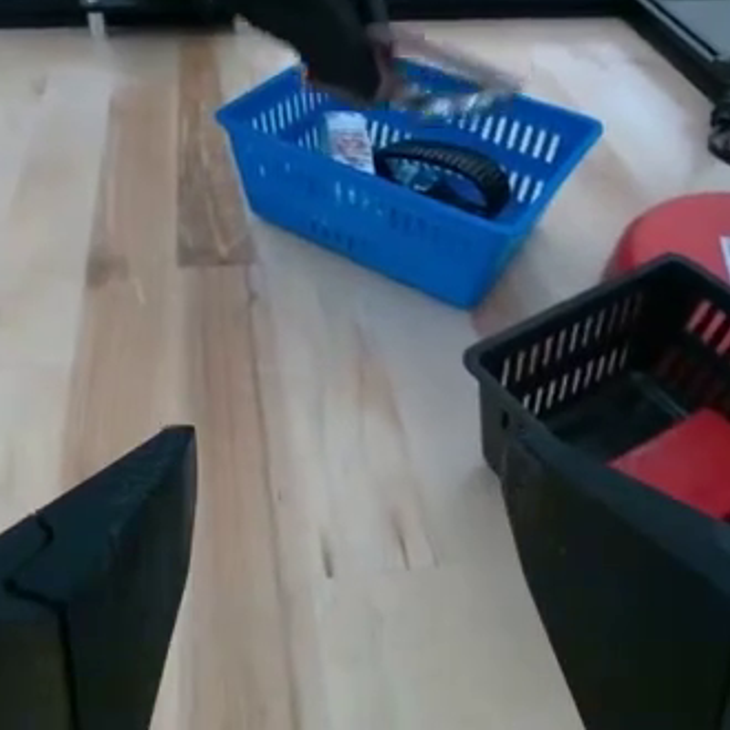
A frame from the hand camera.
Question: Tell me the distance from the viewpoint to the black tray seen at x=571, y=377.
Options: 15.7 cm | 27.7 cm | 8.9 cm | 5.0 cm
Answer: 27.7 cm

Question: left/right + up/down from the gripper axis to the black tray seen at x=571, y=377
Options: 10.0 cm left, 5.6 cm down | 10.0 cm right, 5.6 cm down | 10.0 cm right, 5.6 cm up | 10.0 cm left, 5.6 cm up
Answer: 10.0 cm right, 5.6 cm down

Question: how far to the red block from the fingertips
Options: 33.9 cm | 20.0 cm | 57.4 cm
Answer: 20.0 cm

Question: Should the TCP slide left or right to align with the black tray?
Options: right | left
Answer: right

